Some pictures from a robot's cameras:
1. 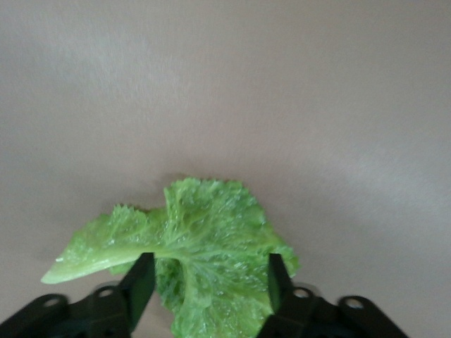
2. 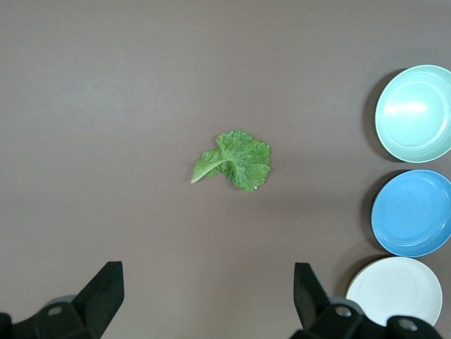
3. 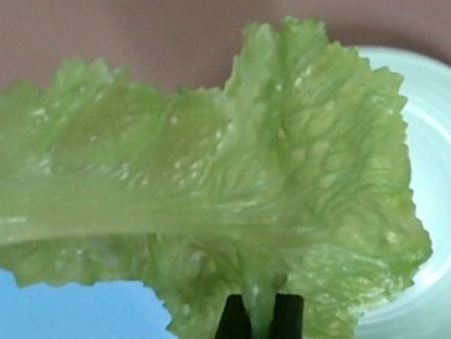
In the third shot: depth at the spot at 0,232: 5.7 inches
